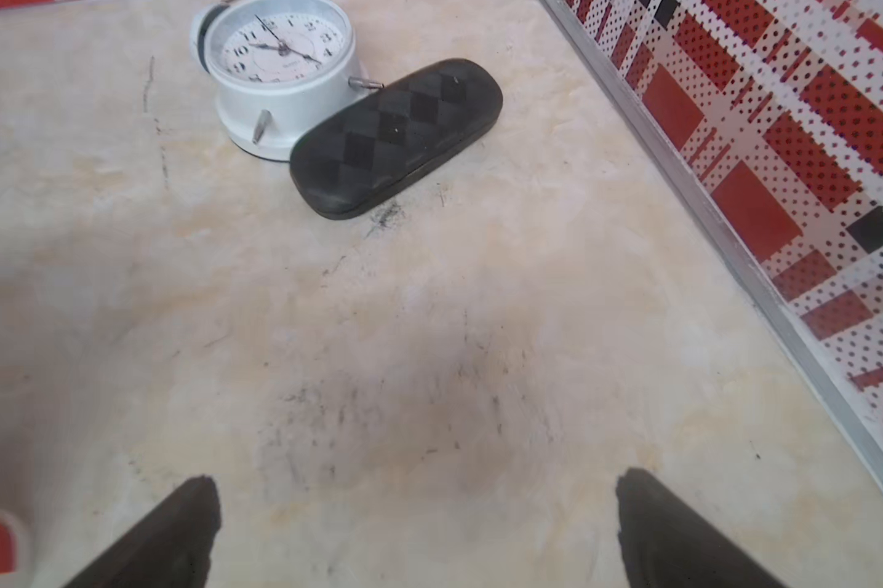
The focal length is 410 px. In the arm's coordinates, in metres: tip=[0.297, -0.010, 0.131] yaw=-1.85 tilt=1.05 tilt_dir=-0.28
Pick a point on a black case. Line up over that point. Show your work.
Black case: pixel (410, 125)
Spot straight below the gripper: (412, 540)
Error right in the image ~ -0.004 m
Error up in the image ~ 0.221 m
Image right, in the arm's axes = (cos(yaw), sin(yaw)) = (cos(-1.85), sin(-1.85)) = (-0.276, -0.961)
Image up, in the arm's axes = (-sin(yaw), cos(yaw)) = (0.961, -0.276)
Move = error right * image right + error up * image up = -0.004 * (-0.276, -0.961) + 0.221 * (0.961, -0.276) = (0.213, -0.057) m
Goal = tip + move = (0.297, -0.010) + (0.213, -0.057) = (0.510, -0.067) m
Distance to move = sqrt(0.213**2 + (-0.057)**2) = 0.220 m
Lined up to begin with (within 0.02 m)? 0.220 >= 0.02, so no
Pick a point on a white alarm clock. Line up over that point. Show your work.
White alarm clock: pixel (270, 41)
Spot straight below the gripper: (412, 540)
Error right in the image ~ -0.105 m
Error up in the image ~ 0.281 m
Image right, in the arm's axes = (cos(yaw), sin(yaw)) = (cos(-1.85), sin(-1.85)) = (-0.276, -0.961)
Image up, in the arm's axes = (-sin(yaw), cos(yaw)) = (0.961, -0.276)
Move = error right * image right + error up * image up = -0.105 * (-0.276, -0.961) + 0.281 * (0.961, -0.276) = (0.299, 0.023) m
Goal = tip + move = (0.297, -0.010) + (0.299, 0.023) = (0.596, 0.013) m
Distance to move = sqrt(0.299**2 + 0.023**2) = 0.300 m
Lined up to begin with (within 0.02 m)? 0.300 >= 0.02, so no
